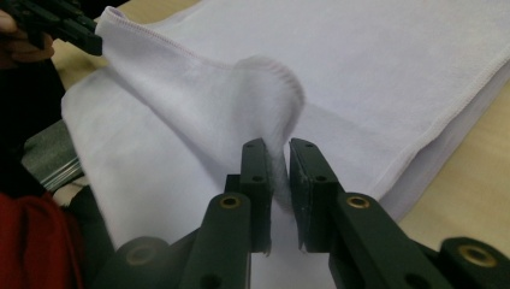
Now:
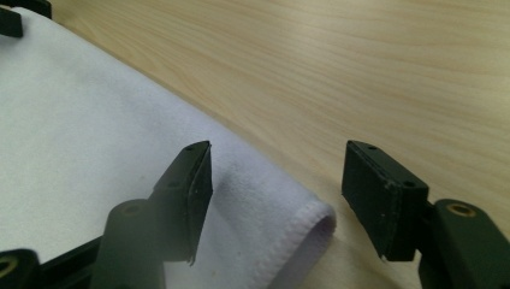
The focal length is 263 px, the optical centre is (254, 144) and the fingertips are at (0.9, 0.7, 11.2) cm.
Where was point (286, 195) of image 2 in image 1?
[483, 64]
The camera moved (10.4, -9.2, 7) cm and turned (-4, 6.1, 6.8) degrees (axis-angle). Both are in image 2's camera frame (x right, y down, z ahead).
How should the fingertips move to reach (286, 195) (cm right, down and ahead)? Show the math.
Same point in image 1: (483, 64)
Lens distortion: small
Corrected for the turn = (483, 64) rotated by (4, -6.1, -6.8) degrees = (432, 27)
Disparity in y = 27 − 195 = -168 px
Pixels from centre = 27 − 144 = -117 px
Depth = (focal length × move down − pixels from centre × move ahead) / disparity = (263 × (-9.2) − (-117) × 7) / (-168) = (-2419.6 − (-819)) / (-168) = -1600.6 / (-168) = 9.5 cm
Right of the camera = (x − centre x) × depth / focal length = (286 − 254) × 9.5 / 263 = 1.2 cm
Down from the camera = (y − centre y) × depth / focal length = (195 − 144) × 9.5 / 263 = 1.8 cm
From the fingertips = (right, down, depth) − fingertips = (1.2, 1.8, 9.5) − (0.9, 0.7, 11.2) = (0.3, 1.1, -1.7) cm
Would closing now pinch that exact spot? yes
